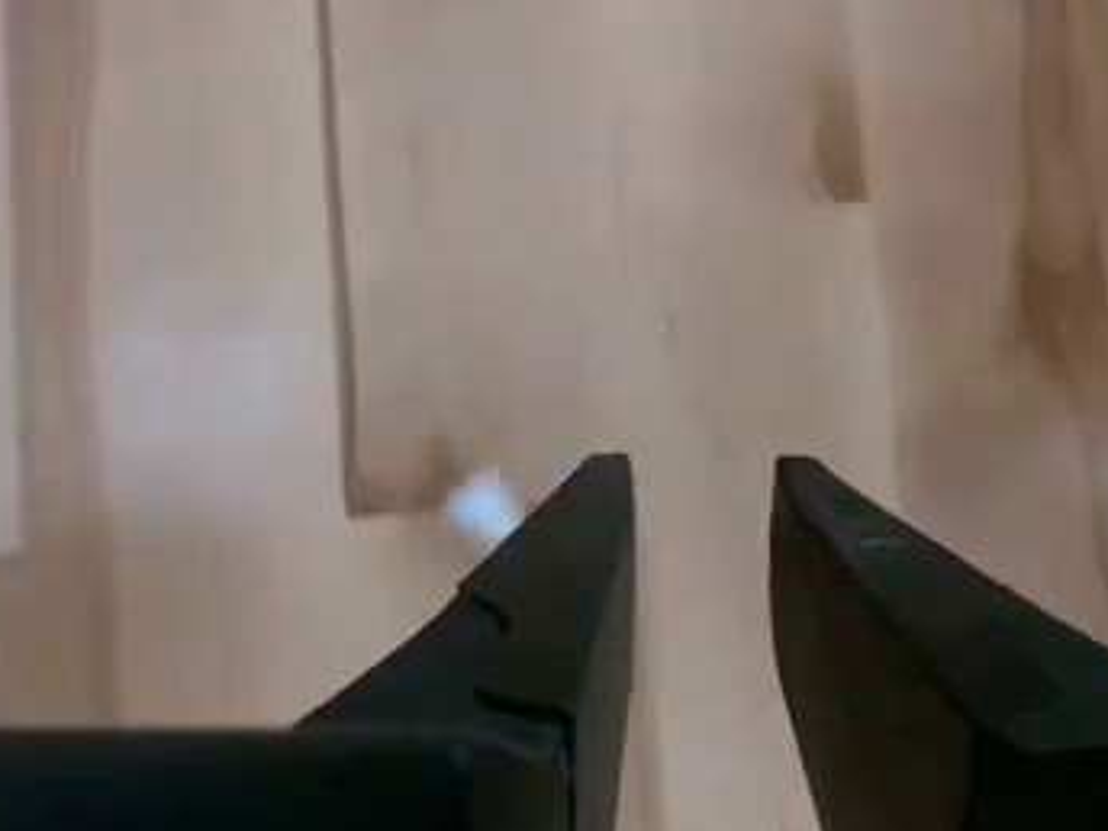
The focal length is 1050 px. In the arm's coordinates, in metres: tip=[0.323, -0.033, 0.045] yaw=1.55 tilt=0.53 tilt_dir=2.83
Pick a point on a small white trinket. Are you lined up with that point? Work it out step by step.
Small white trinket: at (475, 513)
Spot straight below the gripper: (629, 508)
Gap right in the image ~ -0.024 m
Gap up in the image ~ 0.000 m
Image right, in the arm's axes = (cos(yaw), sin(yaw)) = (cos(1.55), sin(1.55)) = (0.021, 1.000)
Image up, in the arm's axes = (-sin(yaw), cos(yaw)) = (-1.000, 0.021)
Move = gap right * image right + gap up * image up = -0.024 * (0.021, 1.000) + 0.000 * (-1.000, 0.021) = (-0.001, -0.024) m
Goal = tip + move = (0.323, -0.033) + (-0.001, -0.024) = (0.322, -0.057) m
Distance to move = sqrt((-0.001)**2 + (-0.024)**2) = 0.024 m
Lined up (within 0.02 m)? 0.024 >= 0.02, so no
